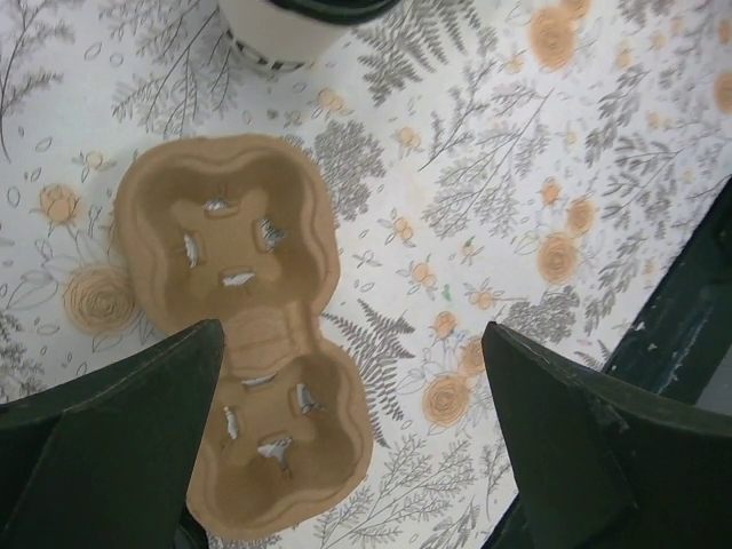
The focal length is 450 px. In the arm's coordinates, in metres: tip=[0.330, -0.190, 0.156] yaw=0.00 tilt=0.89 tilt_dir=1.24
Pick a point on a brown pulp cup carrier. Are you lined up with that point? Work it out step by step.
Brown pulp cup carrier: pixel (201, 205)
Where the gripper would land if lowered vertically: (283, 301)
Offset right in the image ≈ -0.040 m
Offset up in the image ≈ 0.054 m
Image right, in the arm's axes = (cos(yaw), sin(yaw)) = (cos(0.00), sin(0.00)) = (1.000, 0.000)
Image up, in the arm's axes = (-sin(yaw), cos(yaw)) = (0.000, 1.000)
Move = offset right × image right + offset up × image up = -0.040 × (1.000, 0.000) + 0.054 × (0.000, 1.000) = (-0.040, 0.054) m
New position = tip + move = (0.330, -0.190) + (-0.040, 0.054) = (0.290, -0.136) m
Length of the move = √((-0.040)² + 0.054²) = 0.067 m
Lined up (within 0.02 m)? 0.067 ≥ 0.02, so no
